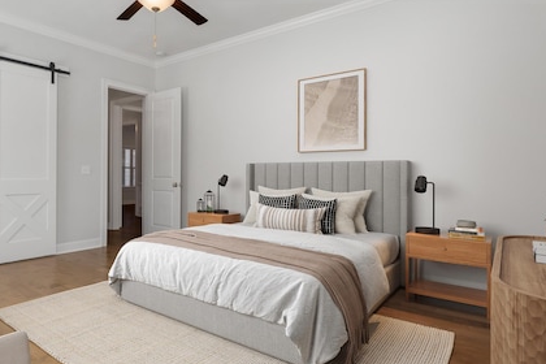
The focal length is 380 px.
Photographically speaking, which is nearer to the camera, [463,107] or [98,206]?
[463,107]

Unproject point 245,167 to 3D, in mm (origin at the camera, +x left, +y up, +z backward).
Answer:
(404, 207, -5137)

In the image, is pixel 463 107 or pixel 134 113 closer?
pixel 463 107

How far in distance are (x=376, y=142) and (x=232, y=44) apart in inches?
95.5

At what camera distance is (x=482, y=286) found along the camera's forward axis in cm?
370

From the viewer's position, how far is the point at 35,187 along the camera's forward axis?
175 inches

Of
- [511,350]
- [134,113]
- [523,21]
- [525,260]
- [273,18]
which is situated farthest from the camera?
[134,113]

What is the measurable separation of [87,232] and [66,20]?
2857 millimetres

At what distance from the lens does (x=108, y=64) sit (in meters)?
5.32

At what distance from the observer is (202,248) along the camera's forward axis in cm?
281

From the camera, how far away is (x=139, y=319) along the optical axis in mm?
2837

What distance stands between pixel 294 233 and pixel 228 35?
9.92 ft

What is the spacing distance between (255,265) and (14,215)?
352 cm

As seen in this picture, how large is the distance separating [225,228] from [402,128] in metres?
2.05

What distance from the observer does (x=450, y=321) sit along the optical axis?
319 cm

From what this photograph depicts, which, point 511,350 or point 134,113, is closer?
point 511,350

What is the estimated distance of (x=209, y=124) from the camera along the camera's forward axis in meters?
5.47

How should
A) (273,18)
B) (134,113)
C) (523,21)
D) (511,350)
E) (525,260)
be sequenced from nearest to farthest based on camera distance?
(511,350) < (525,260) < (523,21) < (273,18) < (134,113)

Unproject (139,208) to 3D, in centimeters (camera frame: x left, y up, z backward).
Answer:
(329, -65, -898)

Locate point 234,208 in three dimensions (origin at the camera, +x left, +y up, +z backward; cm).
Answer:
(56, -36, -526)

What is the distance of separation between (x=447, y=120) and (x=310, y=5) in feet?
6.21

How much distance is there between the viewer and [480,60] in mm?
3676

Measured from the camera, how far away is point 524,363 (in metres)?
1.57
